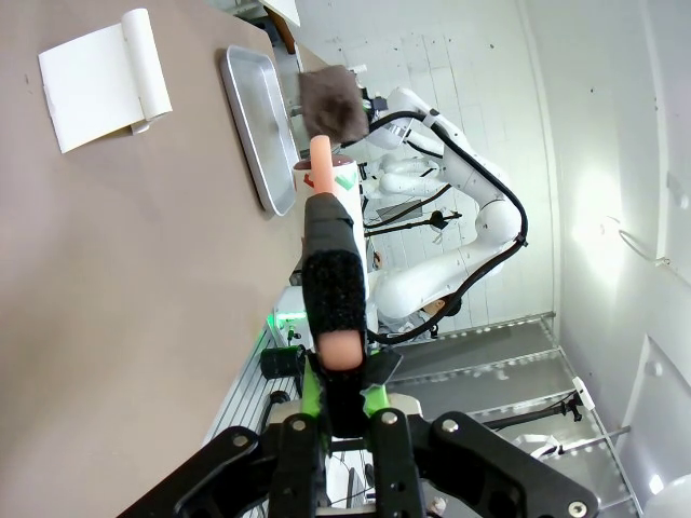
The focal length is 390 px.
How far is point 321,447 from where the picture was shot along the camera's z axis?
10.2 cm

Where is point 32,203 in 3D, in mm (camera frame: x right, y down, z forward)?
(-258, -60, 234)

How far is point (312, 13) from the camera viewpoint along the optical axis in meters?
3.424

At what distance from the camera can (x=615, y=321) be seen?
2.832 meters

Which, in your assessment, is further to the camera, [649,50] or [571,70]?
[571,70]

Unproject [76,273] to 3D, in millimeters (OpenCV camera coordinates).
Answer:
(-240, -4, 279)

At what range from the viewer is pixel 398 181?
7.053 ft

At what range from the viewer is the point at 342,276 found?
11.1 cm

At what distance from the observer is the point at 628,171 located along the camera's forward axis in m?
2.306

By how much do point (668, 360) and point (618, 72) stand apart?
83.00 inches

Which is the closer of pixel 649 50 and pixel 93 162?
pixel 93 162

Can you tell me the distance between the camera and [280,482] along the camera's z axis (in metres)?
0.083

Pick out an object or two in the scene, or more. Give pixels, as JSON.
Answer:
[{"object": "roller", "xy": [325, 178]}]

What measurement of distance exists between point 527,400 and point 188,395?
11.806ft

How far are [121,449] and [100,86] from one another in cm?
32.8

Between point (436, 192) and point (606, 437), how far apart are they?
2683 millimetres

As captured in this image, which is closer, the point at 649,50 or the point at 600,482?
the point at 649,50

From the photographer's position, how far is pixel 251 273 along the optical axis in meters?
0.645
